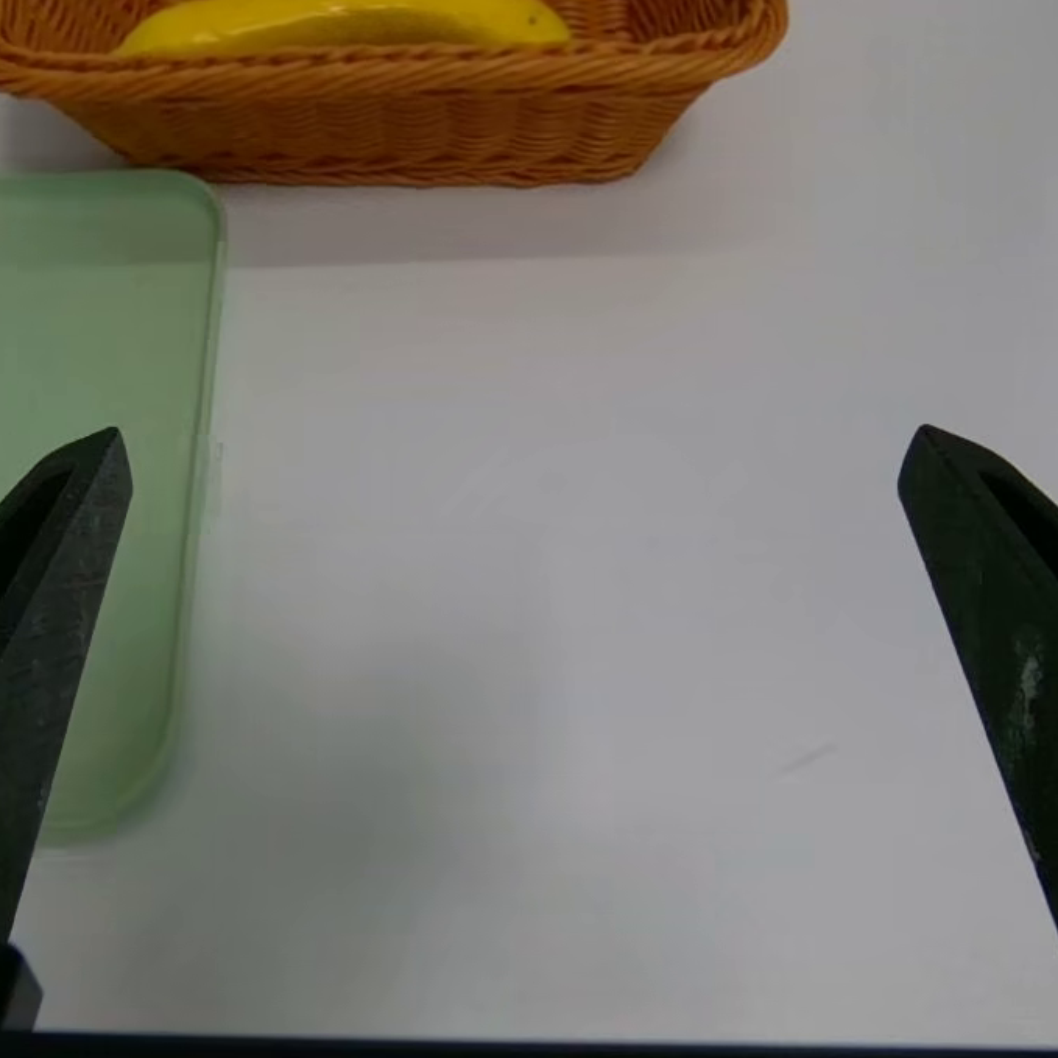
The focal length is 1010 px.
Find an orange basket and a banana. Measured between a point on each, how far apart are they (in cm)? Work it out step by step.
Orange basket: at (363, 112), depth ≈ 37.6 cm
Banana: at (349, 3), depth ≈ 41.2 cm
Offset in the image plane ≈ 5.9 cm
Depth offset = 41.2 − 37.6 = 3.6 cm
Distance = √(offset in the image plane² + depth offset²) = √(5.9² + 3.6²) = 6.9 cm
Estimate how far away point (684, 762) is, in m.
0.318
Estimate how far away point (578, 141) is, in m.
0.397
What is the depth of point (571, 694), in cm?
32.9
